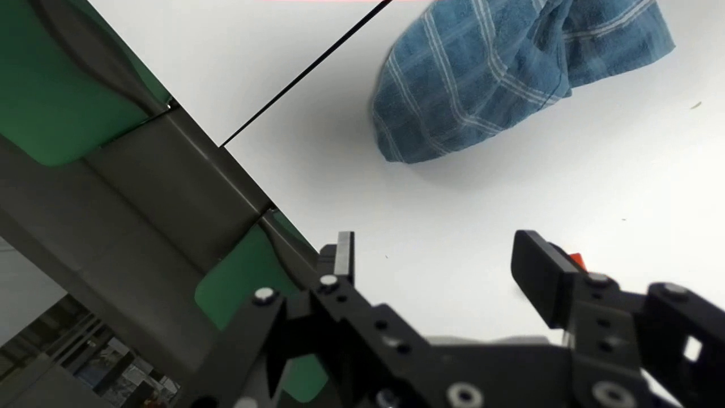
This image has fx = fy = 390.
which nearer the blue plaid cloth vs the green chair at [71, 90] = the blue plaid cloth
